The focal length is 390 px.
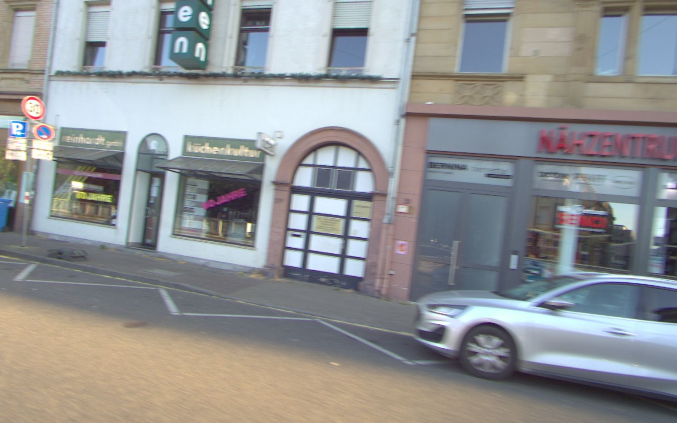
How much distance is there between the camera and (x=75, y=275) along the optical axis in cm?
828

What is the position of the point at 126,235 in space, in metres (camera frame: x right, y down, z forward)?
(-6.46, 0.72, 11.73)

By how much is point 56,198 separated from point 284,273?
327 inches

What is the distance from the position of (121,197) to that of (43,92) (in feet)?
15.8

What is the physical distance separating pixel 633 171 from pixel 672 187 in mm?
789

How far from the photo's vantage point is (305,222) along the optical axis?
10.5 metres

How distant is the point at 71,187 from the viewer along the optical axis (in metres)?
13.1

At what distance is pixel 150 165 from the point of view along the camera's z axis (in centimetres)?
1232

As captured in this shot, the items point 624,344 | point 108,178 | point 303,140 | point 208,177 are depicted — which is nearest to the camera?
point 624,344

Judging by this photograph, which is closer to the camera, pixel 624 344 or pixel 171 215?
pixel 624 344

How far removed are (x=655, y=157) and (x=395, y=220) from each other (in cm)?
546

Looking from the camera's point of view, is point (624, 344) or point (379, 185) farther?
point (379, 185)

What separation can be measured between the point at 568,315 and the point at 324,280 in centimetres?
639

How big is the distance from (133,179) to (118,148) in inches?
42.6

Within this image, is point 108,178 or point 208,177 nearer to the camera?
point 208,177

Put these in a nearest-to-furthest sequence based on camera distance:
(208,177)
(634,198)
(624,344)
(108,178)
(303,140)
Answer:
(624,344), (634,198), (303,140), (208,177), (108,178)

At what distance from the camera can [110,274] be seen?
28.3 feet

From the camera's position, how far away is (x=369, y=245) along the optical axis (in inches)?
386

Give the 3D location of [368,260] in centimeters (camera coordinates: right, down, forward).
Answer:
(73, 117, 976)

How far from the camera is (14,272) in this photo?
7458 millimetres

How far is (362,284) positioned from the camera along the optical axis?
9711 millimetres

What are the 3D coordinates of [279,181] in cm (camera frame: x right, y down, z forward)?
(-160, -77, 1052)

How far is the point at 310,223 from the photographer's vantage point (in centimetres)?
1049
